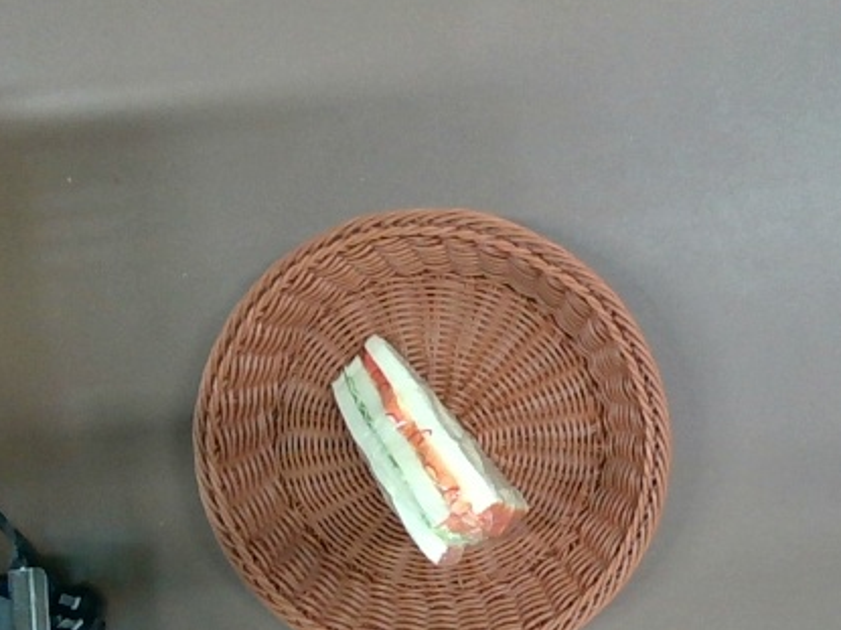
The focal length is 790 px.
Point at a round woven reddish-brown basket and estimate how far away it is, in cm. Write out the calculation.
Pixel: (280, 329)
Edge pixels: (193, 442), (667, 442)
Span in the image = 667 - 193 = 474 px
Real span ≈ 29.1 cm
Distance from the camera = focal length × real span / span in the image = 790 × 29.1 / 474 = 48.5 cm
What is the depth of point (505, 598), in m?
0.529
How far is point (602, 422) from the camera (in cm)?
52.1
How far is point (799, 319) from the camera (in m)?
0.529
